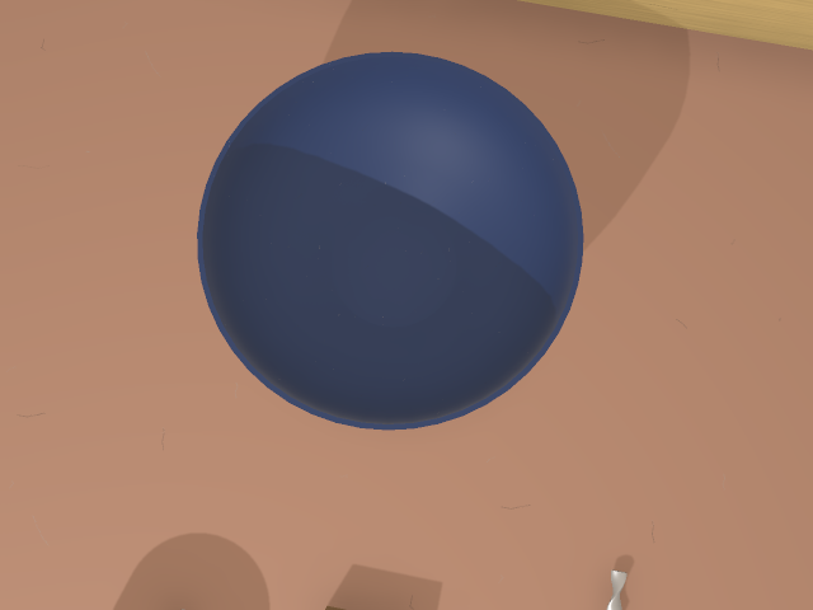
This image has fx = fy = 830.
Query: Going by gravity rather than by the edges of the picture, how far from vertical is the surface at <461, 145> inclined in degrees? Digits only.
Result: 43
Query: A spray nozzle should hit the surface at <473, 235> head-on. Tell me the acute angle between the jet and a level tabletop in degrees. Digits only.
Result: 62
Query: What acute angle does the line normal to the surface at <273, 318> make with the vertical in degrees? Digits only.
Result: 46
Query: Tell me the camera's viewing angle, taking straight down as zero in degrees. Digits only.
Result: 8
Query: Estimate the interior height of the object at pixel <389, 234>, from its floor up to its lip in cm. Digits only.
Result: 8
